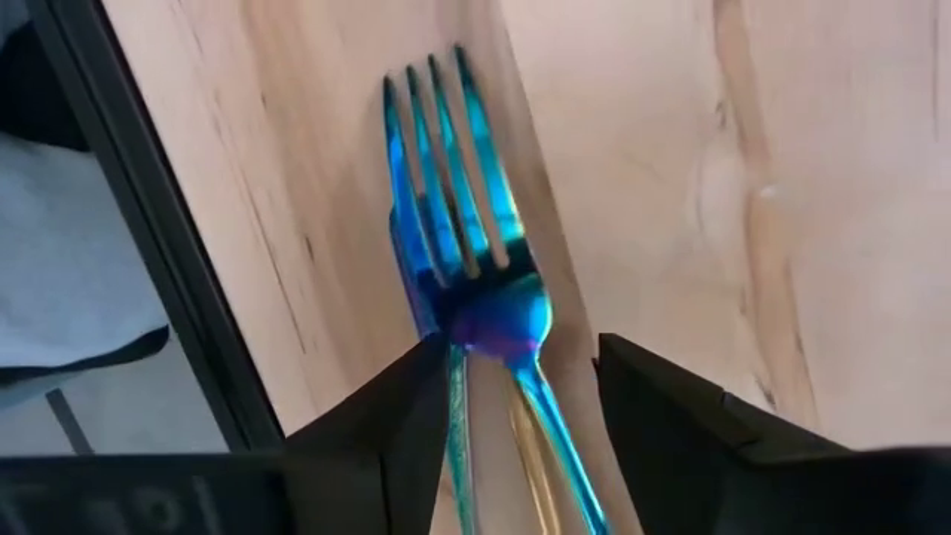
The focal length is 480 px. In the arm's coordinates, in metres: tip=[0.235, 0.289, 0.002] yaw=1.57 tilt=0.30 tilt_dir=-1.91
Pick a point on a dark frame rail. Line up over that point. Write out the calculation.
Dark frame rail: pixel (147, 223)
Going straight down, the gripper lands at: (531, 348)
Gap right in the picture ≈ -0.108 m
Gap up in the picture ≈ 0.022 m
Picture right, in the arm's axes = (cos(yaw), sin(yaw)) = (cos(1.57), sin(1.57)) = (0.001, 1.000)
Picture up, in the arm's axes = (-sin(yaw), cos(yaw)) = (-1.000, 0.001)
Move = gap right * picture right + gap up * picture up = -0.108 * (0.001, 1.000) + 0.022 * (-1.000, 0.001) = (-0.022, -0.108) m
New position = tip + move = (0.235, 0.289) + (-0.022, -0.108) = (0.213, 0.181) m
Length of the move = sqrt((-0.022)^2 + (-0.108)^2) = 0.110 m
Lined up before moving (within 0.02 m)? 0.110 >= 0.02, so no
